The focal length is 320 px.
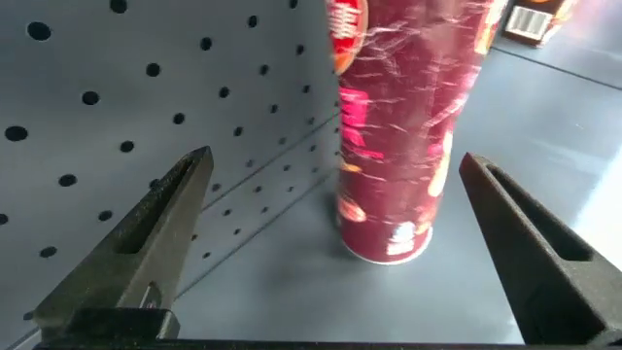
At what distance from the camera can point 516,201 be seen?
9.8 centimetres

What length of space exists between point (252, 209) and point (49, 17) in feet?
0.481

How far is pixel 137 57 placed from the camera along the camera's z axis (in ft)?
0.394

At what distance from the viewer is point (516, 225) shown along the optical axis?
0.091m

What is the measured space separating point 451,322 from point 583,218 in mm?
133

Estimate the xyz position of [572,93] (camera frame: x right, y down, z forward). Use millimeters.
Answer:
(269, -88, 321)

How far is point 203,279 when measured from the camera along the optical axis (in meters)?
0.209

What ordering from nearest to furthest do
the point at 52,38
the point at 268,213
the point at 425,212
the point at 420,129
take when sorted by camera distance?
1. the point at 52,38
2. the point at 420,129
3. the point at 425,212
4. the point at 268,213

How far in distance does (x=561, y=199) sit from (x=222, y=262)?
253mm

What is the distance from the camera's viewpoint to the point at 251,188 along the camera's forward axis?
8.18 inches

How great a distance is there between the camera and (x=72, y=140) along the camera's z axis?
0.119 metres

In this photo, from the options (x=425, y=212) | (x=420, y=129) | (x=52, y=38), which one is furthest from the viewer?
(x=425, y=212)

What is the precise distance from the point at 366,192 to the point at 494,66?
0.301m

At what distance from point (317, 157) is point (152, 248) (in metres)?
0.171

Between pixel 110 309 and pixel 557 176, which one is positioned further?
pixel 557 176

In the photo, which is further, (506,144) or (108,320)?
(506,144)

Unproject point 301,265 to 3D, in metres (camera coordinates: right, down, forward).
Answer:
(-0.006, 0.057, 0.211)

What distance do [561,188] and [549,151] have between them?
0.137ft

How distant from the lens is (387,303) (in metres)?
0.191

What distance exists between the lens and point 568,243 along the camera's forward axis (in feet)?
0.274

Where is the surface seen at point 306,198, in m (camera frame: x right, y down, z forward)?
(-0.003, 0.015, 0.250)

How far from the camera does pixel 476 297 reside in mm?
192

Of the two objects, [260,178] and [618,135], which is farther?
[618,135]
